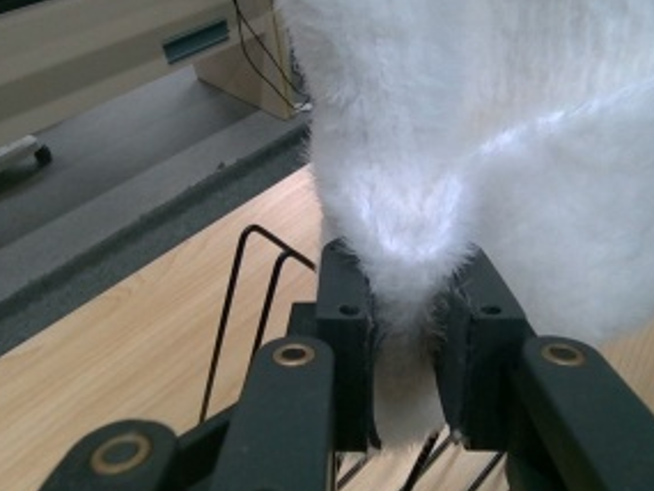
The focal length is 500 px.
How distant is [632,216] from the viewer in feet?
0.443

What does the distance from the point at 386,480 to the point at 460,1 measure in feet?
0.992

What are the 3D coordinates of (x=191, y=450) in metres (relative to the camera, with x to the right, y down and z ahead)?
(-0.016, 0.025, 0.061)

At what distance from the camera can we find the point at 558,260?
5.26 inches

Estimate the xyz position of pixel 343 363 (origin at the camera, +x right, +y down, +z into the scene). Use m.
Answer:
(0.003, 0.018, 0.076)

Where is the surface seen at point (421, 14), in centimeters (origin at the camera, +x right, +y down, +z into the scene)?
(1.6, -3.9, 8.4)

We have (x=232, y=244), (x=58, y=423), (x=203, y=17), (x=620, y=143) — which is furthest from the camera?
(x=203, y=17)

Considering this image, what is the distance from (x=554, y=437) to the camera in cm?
5.6

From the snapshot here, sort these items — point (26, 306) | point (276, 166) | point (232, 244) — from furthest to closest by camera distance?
point (276, 166) → point (26, 306) → point (232, 244)

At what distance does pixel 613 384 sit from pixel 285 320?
0.368 meters

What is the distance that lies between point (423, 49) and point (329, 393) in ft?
0.199

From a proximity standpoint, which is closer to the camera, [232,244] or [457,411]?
[457,411]

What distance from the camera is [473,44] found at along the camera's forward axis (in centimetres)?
9.3

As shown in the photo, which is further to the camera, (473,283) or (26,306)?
(26,306)

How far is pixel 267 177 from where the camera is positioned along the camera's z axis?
1.574m

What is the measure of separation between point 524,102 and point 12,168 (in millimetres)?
1955

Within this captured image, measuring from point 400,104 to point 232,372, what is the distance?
0.333 m

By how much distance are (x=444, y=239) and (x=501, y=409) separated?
0.032 meters

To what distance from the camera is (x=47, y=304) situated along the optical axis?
4.170ft

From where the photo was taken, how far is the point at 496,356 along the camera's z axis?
0.074 metres

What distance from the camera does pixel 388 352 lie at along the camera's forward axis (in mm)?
96

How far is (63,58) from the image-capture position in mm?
1207
